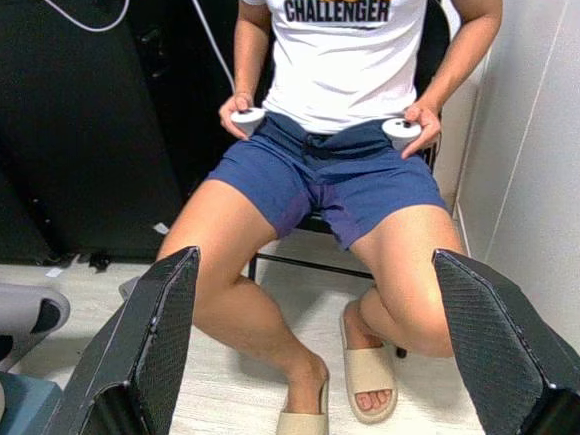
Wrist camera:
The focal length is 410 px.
I want to know how far the spot at (x=392, y=243) is from the camera. Answer in a sentence.
The camera is 62.1 cm from the spot at (x=392, y=243).
Distance between the spot at (x=292, y=102) and the spot at (x=459, y=21) please
Tell me briefly.
37.5 cm
What depth would a depth sensor at the camera report for the spot at (x=563, y=379)? Tell me briefly.
Estimated at 7.1 cm.
Which one is more in the foreground, the spot at (x=292, y=102) or the spot at (x=493, y=286)? Tell me briefly.
The spot at (x=493, y=286), I think.
I'd like the distance from the camera to the spot at (x=478, y=139). Answer in a sentence.
That's 105.7 cm.
how far away is the spot at (x=392, y=243) from the spot at (x=478, y=139)
Tell me briefly.
Somewhere around 59.8 cm.
Need depth of the spot at (x=430, y=310) from the camera. Answer in a sentence.
It's 54.0 cm away.
Please tell me the depth of the spot at (x=459, y=21) as seen from the camera. Answer in a sentence.
The depth is 81.0 cm.
